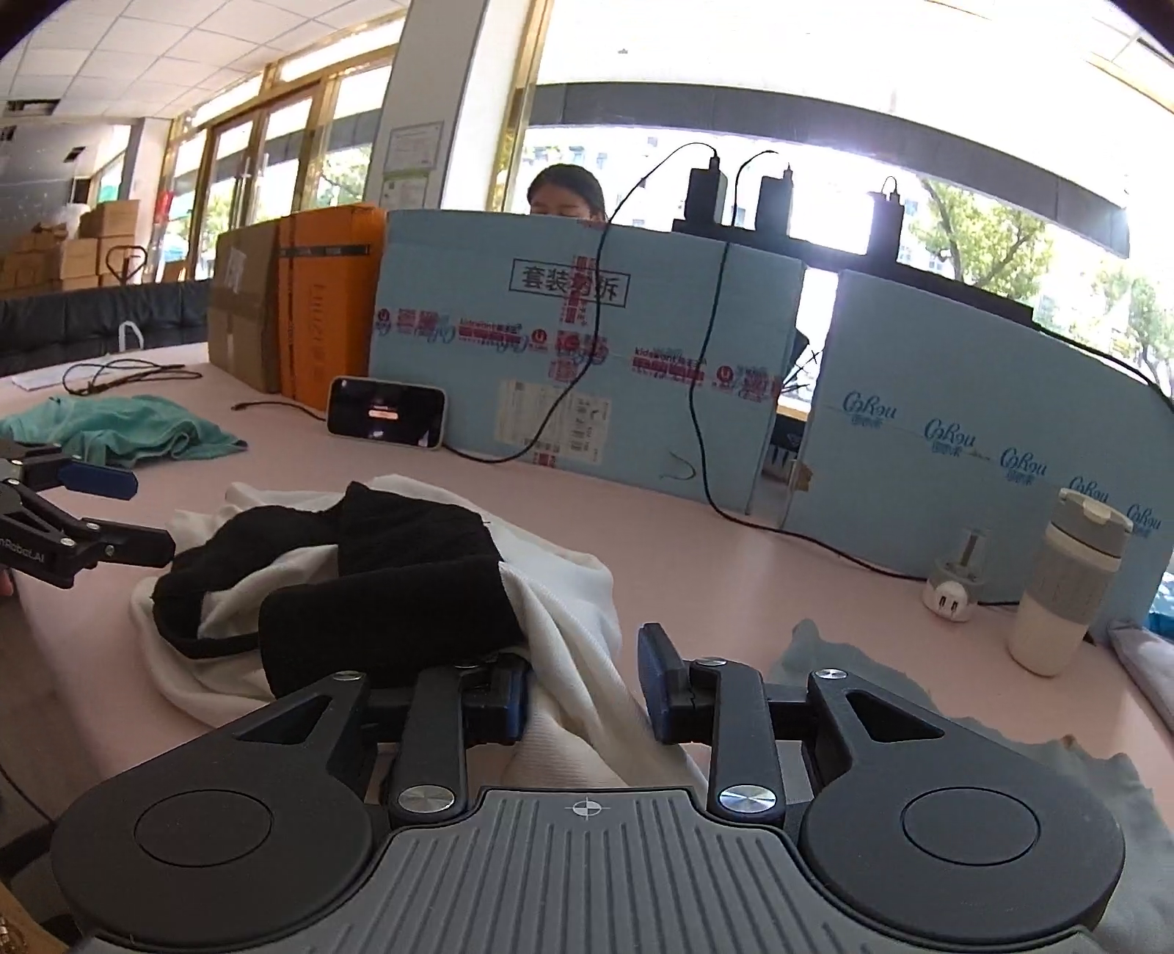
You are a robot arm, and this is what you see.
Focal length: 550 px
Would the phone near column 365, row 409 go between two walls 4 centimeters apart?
Nope
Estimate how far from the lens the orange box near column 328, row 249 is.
60.1 centimeters
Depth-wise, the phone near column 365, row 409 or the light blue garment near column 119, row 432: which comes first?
The light blue garment
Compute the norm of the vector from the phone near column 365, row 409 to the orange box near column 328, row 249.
23.2 centimeters
